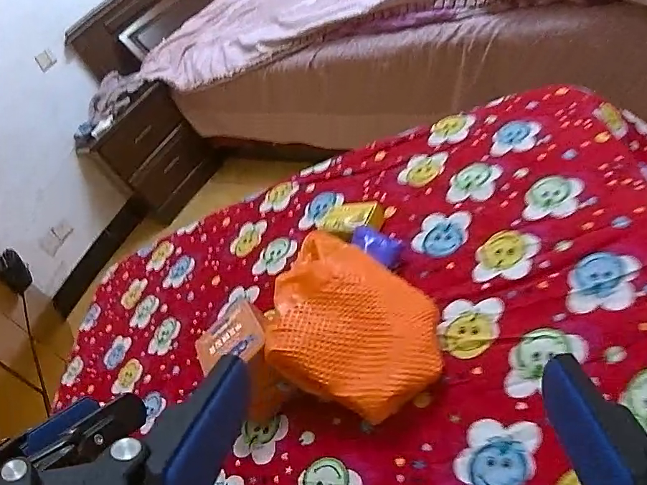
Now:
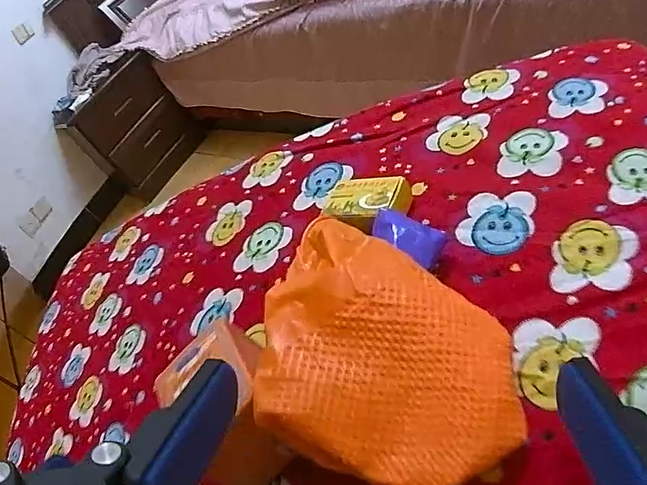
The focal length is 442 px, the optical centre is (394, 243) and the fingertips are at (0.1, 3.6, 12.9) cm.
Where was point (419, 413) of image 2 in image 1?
[371, 352]
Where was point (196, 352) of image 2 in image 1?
[227, 321]
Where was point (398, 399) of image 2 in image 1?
[357, 343]
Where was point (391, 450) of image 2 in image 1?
[352, 376]
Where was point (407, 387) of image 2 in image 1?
[363, 335]
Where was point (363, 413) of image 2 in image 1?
[334, 352]
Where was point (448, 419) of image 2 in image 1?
[388, 356]
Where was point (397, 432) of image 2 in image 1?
[356, 365]
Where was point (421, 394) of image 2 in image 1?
[372, 339]
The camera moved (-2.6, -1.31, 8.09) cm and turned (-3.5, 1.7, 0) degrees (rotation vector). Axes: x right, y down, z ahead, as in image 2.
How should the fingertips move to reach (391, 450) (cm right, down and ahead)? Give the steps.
In image 1: (352, 376)
Lens distortion: too large to triangulate
Estimated depth ~ 12.0 cm
Right of the camera ~ -0.1 cm
Down from the camera ~ 6.1 cm
From the fingertips = (right, down, depth) - fingertips = (-0.1, 6.1, 12.0) - (0.1, 3.6, 12.9) = (-0.2, 2.5, -0.9) cm
Between the fingers? no
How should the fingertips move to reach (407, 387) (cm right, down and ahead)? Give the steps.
In image 1: (363, 335)
Lens distortion: small
Corrected for the turn = (363, 335) rotated by (3.5, -1.7, 0) degrees = (350, 307)
Disparity in y = 307 - 387 = -80 px
Pixels from centre = 307 - 243 = 64 px
Depth = (focal length * move down - pixels from centre * move ahead) / disparity = (442 * (-1.31) - 64 * 8.09) / (-80) = (-579.02 - 517.76) / (-80) = -1096.78 / (-80) = 13.7 cm
Right of the camera ~ 0.4 cm
Down from the camera ~ 4.7 cm
From the fingertips = (right, down, depth) - fingertips = (0.4, 4.7, 13.7) - (0.1, 3.6, 12.9) = (0.3, 1.1, 0.8) cm
Between the fingers? maybe
